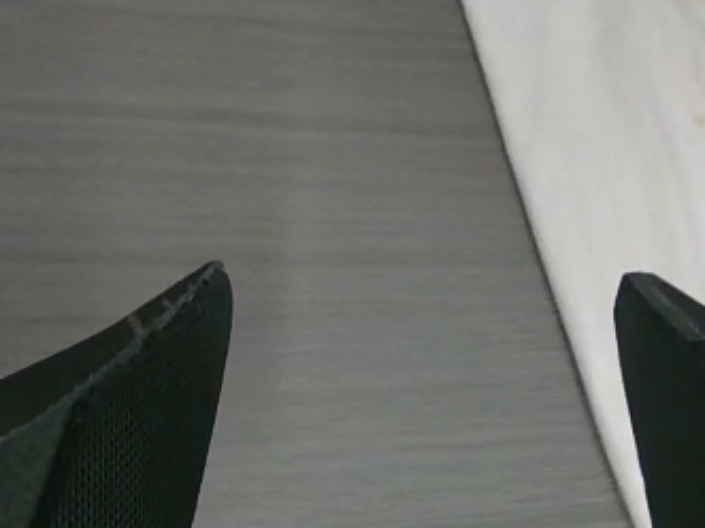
**Check whether the distance from the camera to the shirt located at 618,116 is below 950 mm.**
yes

**closer to camera: pixel 695,324 or pixel 644,26?**
From the camera's viewpoint, the closer of pixel 695,324 and pixel 644,26 is pixel 695,324.

**Find the distance between pixel 124,7 and the camera.**
The image puts pixel 124,7 at a depth of 385 mm.

